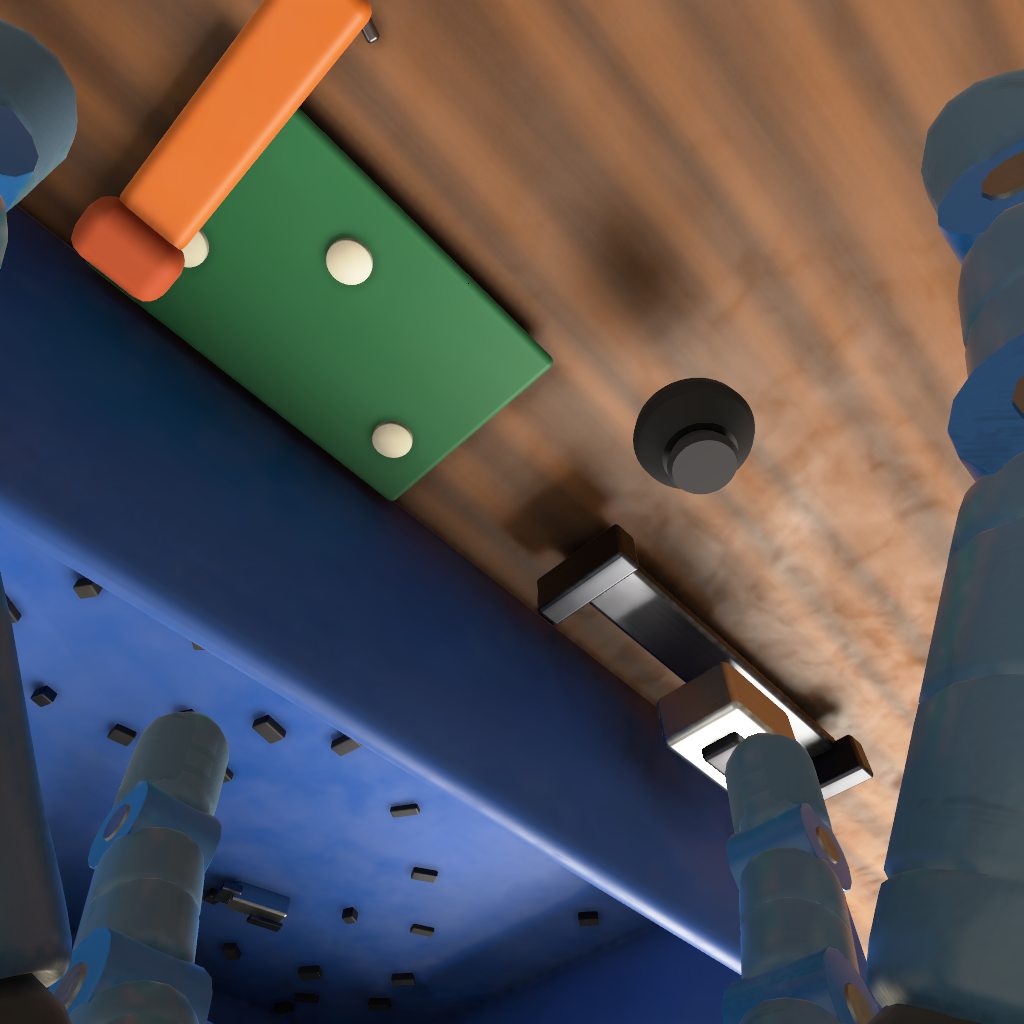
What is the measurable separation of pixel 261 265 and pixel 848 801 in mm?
603

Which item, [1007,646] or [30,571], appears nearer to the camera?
[1007,646]

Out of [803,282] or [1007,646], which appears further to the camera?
[803,282]

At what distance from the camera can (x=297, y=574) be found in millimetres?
395

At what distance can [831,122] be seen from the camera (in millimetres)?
380

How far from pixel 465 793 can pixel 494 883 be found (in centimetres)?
37.9

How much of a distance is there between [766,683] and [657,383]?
0.237 metres

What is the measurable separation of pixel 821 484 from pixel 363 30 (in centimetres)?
34.4

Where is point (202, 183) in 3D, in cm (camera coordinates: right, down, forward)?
(-11.4, -12.1, 30.5)

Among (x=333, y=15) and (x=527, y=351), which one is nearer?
(x=333, y=15)

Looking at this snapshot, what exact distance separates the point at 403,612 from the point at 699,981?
0.483m

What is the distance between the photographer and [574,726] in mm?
504

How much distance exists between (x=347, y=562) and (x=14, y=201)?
0.346 meters

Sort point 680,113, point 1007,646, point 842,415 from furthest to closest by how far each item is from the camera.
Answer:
1. point 842,415
2. point 680,113
3. point 1007,646

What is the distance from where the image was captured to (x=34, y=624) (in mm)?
546

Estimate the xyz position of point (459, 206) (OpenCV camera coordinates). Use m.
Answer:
(-0.025, -0.148, 0.402)

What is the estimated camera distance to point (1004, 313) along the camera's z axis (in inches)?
2.86

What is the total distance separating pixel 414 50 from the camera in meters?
0.363

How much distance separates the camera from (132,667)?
56.9cm

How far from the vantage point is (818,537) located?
52.0 cm

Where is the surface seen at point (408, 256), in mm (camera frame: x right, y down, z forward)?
(-50, -123, 399)

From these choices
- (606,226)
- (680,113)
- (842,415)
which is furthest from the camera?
(842,415)

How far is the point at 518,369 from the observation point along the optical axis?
433mm
